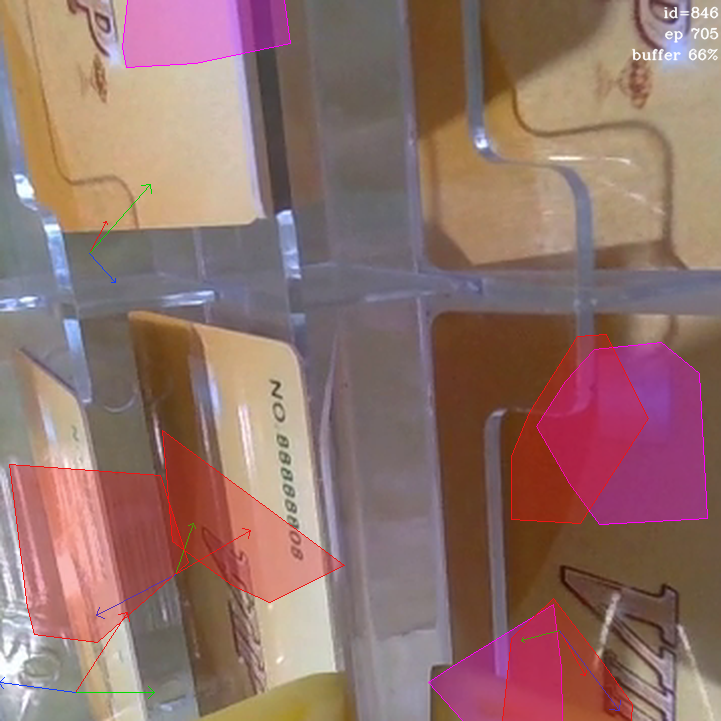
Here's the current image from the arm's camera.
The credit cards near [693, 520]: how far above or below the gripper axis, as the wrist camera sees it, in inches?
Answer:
up: 0.8
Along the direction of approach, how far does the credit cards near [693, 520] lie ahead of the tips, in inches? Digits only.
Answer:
0.3
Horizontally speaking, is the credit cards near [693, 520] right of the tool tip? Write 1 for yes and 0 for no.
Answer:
1
